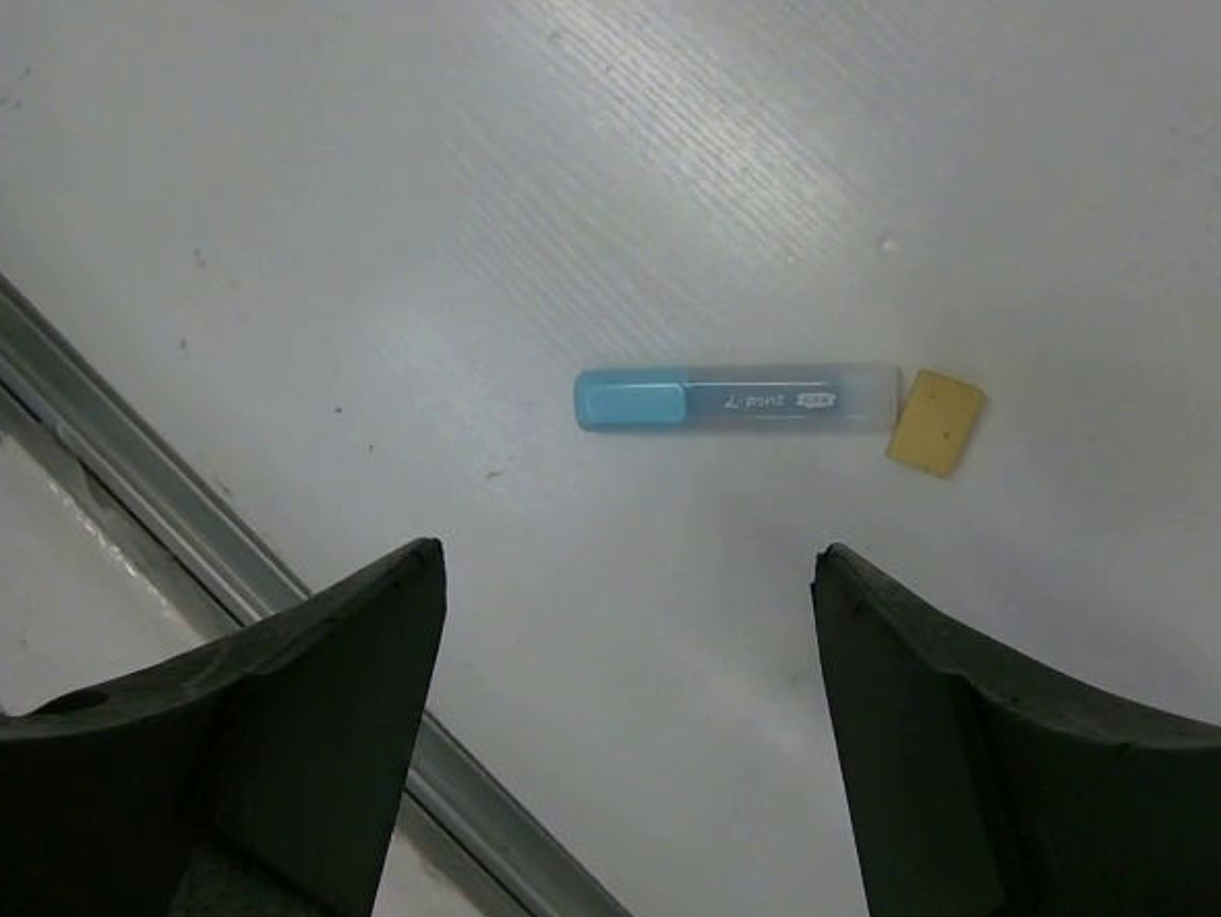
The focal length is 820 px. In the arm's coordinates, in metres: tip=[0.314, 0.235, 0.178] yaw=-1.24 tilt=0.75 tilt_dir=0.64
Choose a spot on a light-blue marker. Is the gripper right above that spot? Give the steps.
Light-blue marker: at (733, 398)
Going straight down, the gripper lands at: (762, 438)
Gap right in the image ≈ -0.009 m
Gap up in the image ≈ 0.016 m
Image right, in the arm's axes = (cos(yaw), sin(yaw)) = (cos(-1.24), sin(-1.24)) = (0.325, -0.946)
Image up, in the arm's axes = (-sin(yaw), cos(yaw)) = (0.946, 0.325)
Move = gap right · image right + gap up · image up = -0.009 · (0.325, -0.946) + 0.016 · (0.946, 0.325) = (0.012, 0.014) m
New position = tip + move = (0.314, 0.235) + (0.012, 0.014) = (0.326, 0.249) m
Length of the move = √(0.012² + 0.014²) = 0.018 m
Lined up (within 0.02 m)? 0.018 < 0.02, so yes
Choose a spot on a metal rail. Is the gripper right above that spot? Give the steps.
Metal rail: at (123, 452)
Going straight down, the gripper lands at: (762, 438)
Gap right in the image ≈ -0.310 m
Gap up in the image ≈ -0.020 m
Image right, in the arm's axes = (cos(yaw), sin(yaw)) = (cos(-1.24), sin(-1.24)) = (0.325, -0.946)
Image up, in the arm's axes = (-sin(yaw), cos(yaw)) = (0.946, 0.325)
Move = gap right · image right + gap up · image up = -0.310 · (0.325, -0.946) + (-0.020) · (0.946, 0.325) = (-0.120, 0.287) m
New position = tip + move = (0.314, 0.235) + (-0.120, 0.287) = (0.194, 0.522) m
Length of the move = √((-0.120)² + 0.287²) = 0.311 m
Lined up (within 0.02 m)? 0.311 ≥ 0.02, so no
